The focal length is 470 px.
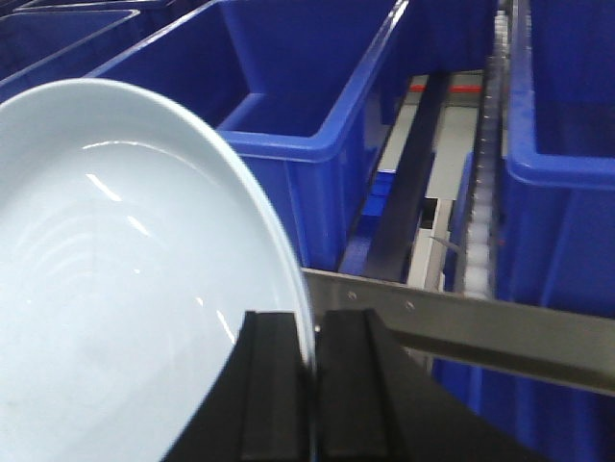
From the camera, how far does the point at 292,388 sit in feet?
0.289

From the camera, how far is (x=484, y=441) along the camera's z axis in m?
0.068

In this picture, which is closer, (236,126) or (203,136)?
(203,136)

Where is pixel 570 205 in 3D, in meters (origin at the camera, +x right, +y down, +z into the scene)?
(0.191, -0.007, 0.349)

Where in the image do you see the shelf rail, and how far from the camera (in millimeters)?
(501, 332), 447 millimeters

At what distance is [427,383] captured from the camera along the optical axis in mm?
83

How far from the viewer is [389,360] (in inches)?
3.66

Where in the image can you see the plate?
(115,288)

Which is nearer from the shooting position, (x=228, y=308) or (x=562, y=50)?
(x=228, y=308)

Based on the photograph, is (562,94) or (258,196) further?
(562,94)

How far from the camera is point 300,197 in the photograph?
1.497 feet

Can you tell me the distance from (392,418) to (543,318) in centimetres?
38.6

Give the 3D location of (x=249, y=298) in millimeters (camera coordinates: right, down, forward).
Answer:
(-18, 26, 151)

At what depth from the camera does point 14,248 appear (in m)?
0.181

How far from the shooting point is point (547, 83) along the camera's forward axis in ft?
2.439

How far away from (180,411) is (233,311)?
0.122ft

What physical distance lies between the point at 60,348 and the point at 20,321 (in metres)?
0.020

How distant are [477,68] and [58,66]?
0.669 m

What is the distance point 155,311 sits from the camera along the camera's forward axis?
0.163 metres
